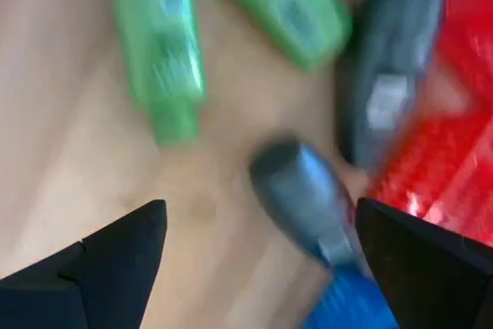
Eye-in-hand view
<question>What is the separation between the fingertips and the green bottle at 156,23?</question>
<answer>0.092 metres</answer>
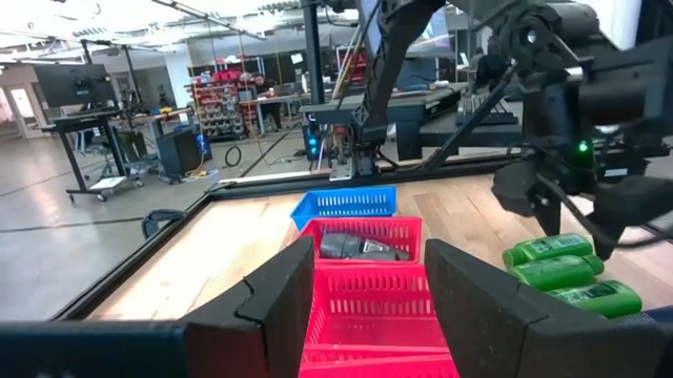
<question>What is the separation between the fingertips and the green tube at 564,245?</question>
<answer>0.366 metres</answer>
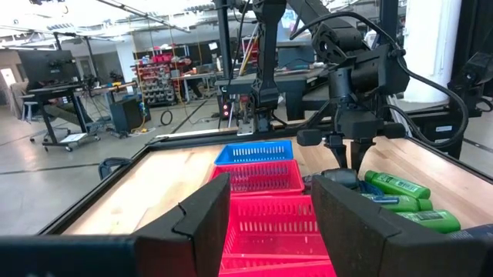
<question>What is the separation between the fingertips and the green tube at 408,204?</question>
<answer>0.365 metres</answer>
